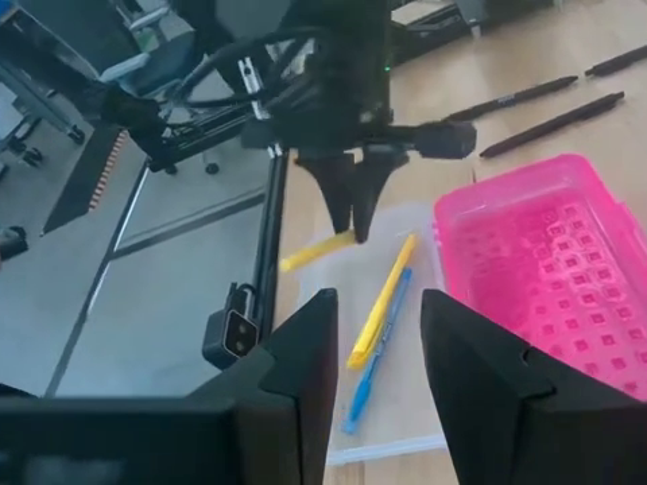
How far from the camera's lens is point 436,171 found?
0.468 meters

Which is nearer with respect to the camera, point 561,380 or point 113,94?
point 561,380

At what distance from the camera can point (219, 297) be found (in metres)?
1.833

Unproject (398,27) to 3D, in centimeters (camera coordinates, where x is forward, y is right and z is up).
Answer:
(61.5, 10.8, 31.0)

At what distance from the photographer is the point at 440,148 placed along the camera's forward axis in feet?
0.987

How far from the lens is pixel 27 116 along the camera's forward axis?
12.169 feet

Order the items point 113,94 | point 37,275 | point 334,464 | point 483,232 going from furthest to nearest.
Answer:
point 37,275 → point 113,94 → point 483,232 → point 334,464

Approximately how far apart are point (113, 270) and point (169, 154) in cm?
186.3

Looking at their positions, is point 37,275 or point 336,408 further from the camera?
point 37,275

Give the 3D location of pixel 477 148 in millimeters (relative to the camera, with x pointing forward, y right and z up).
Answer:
(459, 167, 101)

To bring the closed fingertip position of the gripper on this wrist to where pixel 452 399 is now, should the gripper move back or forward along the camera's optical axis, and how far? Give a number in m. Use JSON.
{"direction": "back", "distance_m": 0.025}

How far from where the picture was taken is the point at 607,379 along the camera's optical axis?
0.900ft

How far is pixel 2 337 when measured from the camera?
2.548 m

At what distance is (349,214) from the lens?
366 millimetres

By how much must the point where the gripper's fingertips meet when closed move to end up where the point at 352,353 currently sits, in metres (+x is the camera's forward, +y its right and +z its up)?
(0.262, 0.010, -0.077)

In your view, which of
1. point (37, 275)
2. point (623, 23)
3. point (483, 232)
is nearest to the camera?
point (483, 232)

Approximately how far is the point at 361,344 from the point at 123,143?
12.075ft

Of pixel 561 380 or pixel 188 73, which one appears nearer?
pixel 561 380

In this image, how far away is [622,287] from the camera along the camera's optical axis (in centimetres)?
30.6

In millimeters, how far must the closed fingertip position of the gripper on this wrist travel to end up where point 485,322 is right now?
30

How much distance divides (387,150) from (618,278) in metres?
0.197

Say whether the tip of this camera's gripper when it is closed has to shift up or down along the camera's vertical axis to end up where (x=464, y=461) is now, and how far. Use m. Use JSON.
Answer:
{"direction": "down", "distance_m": 0.023}

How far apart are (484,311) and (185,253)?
197.8cm

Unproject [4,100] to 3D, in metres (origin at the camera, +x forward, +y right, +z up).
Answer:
(3.495, -2.524, 1.129)

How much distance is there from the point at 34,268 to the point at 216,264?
170.3 cm

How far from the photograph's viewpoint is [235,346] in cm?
39.6

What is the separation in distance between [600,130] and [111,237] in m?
2.714
